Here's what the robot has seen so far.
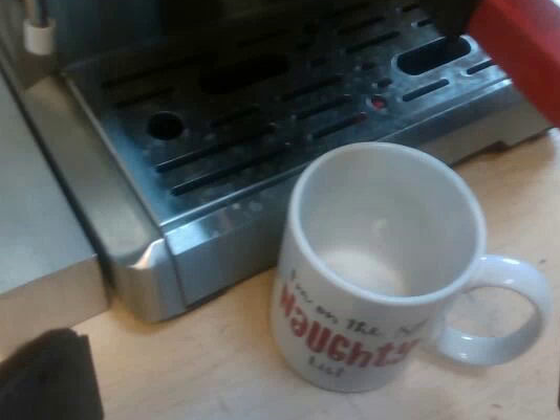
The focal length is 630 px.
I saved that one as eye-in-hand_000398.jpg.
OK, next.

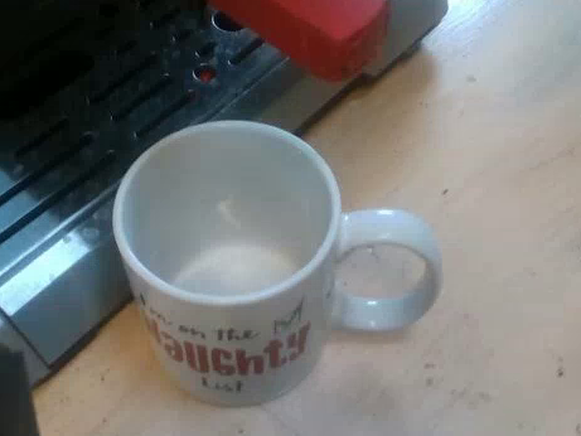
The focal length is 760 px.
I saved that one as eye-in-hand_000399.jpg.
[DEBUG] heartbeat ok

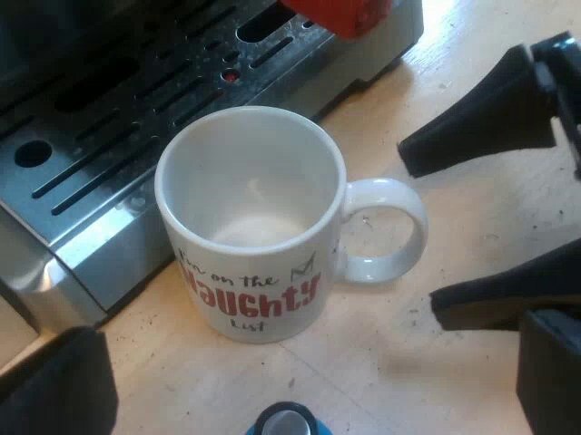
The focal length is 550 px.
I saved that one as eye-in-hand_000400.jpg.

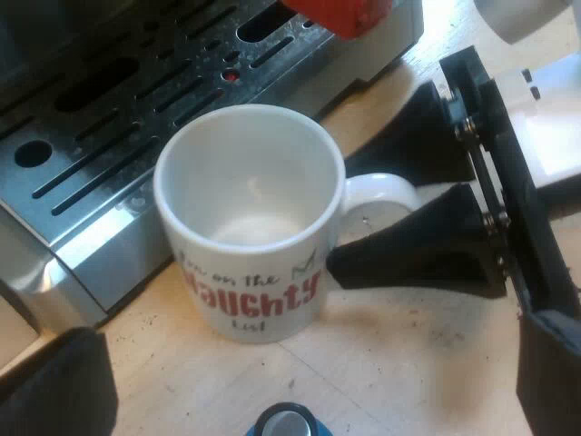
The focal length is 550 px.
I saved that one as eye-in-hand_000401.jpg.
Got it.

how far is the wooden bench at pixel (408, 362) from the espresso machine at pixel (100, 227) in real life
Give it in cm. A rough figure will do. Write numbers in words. Seventeen centimetres.
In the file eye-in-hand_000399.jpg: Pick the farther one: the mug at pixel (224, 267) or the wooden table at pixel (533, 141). The wooden table.
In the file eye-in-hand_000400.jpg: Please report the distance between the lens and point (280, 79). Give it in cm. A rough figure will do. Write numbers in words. Thirty-two centimetres.
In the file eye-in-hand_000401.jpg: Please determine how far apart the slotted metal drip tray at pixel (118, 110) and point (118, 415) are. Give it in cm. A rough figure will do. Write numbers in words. Sixteen centimetres.
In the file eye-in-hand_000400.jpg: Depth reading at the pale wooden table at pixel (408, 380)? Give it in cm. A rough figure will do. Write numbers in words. Twenty-eight centimetres.
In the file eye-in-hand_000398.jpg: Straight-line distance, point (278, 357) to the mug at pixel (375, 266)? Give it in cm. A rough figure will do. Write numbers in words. Seven centimetres.
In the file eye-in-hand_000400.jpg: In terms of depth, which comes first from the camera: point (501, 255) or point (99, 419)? Point (99, 419).
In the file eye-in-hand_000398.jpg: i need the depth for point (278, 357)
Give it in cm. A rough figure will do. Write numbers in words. Thirty-one centimetres.
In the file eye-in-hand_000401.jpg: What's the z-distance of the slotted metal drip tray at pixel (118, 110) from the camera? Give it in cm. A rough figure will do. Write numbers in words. Thirty centimetres.
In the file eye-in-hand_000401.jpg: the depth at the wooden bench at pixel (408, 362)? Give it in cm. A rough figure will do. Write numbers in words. Twenty-eight centimetres.
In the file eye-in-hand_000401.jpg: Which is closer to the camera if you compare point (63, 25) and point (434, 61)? Point (63, 25).
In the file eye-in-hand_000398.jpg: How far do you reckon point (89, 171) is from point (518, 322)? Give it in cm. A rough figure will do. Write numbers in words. Twenty-three centimetres.
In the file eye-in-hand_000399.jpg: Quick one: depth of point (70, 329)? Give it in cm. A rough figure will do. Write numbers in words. Thirty-two centimetres.
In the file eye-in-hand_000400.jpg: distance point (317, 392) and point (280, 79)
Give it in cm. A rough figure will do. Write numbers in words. Eighteen centimetres.
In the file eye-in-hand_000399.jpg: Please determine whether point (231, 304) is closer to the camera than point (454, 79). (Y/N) Y.
